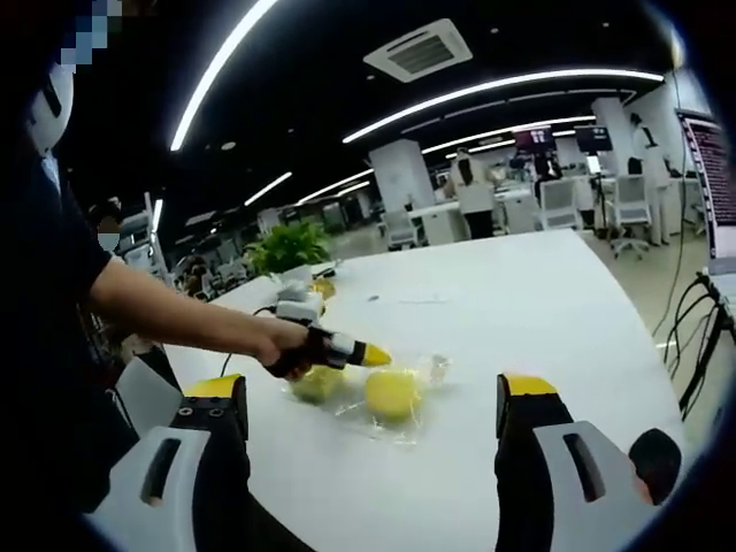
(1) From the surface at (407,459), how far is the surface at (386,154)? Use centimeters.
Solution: Close to 623.9 cm.
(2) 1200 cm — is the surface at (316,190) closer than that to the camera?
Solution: yep
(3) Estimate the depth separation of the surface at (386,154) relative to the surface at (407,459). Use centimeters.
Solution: That's about 535.1 cm.
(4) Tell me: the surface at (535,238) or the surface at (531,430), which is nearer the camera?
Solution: The surface at (531,430) is nearer.
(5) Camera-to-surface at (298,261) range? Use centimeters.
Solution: The surface at (298,261) sits about 101.4 cm away.
